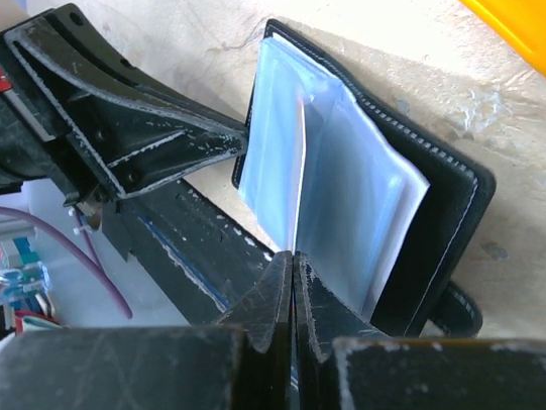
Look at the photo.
Q1. Give the depth of the spot at [257, 335] relative to the camera. Use centimeters.
A1. 7.4 centimeters.

Q2. Tell me if the spot at [120, 318] is nearer to the camera than 100 centimeters. Answer yes or no.
A2. Yes.

Q3. How far is the spot at [464, 164] from the spot at [271, 223] (centimeters)?
A3. 10.5 centimeters.

Q4. Along the viewing direction, how far away is the spot at [464, 164] (centimeters)?
A4. 12.8 centimeters.

Q5. nearer the camera? the spot at [271, 223] or the spot at [117, 35]
A5. The spot at [271, 223].

Q6. Tell me how far into the scene the spot at [177, 393] sits, measured from the camera. Use centimeters.
A6. 3.1 centimeters.

Q7. Please report the distance between the lens and the spot at [422, 182]. Use centimeters.
A7. 12.2 centimeters.

